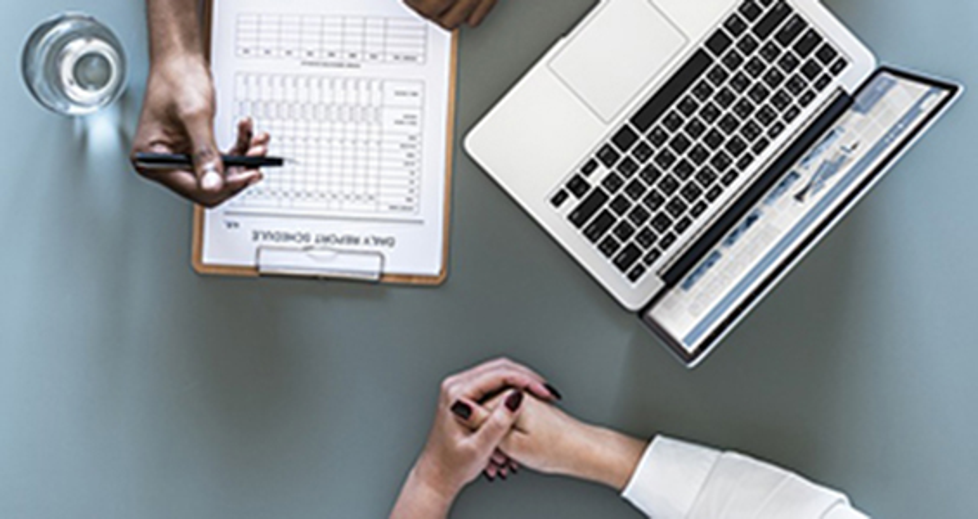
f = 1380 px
### Find the distance between the glass of water at <73, 64> and the laptop screen at <797, 211>. Report lengths in inches. A rough figure will do.
25 inches

### Give your best guess for how wide the glass of water is. Report lengths in inches. A rough figure will do.
3 inches

### Measure longest side of the metal clip on clipboard. Report lengths in inches. A rough figure will do.
4 inches

